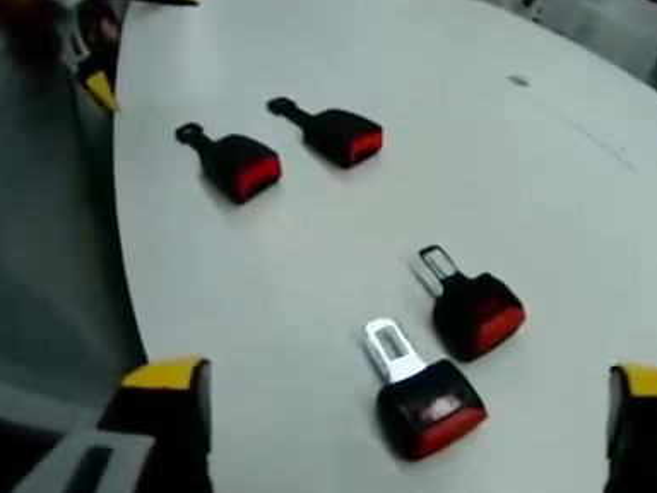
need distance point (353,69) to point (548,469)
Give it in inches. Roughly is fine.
Around 21 inches, point to point.

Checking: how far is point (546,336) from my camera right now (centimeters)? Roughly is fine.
Approximately 22 centimeters.

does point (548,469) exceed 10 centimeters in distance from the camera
yes

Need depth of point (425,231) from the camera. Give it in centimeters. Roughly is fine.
Roughly 28 centimeters.

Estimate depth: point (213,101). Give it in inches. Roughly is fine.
It's 17 inches away.

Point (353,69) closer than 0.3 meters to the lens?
no

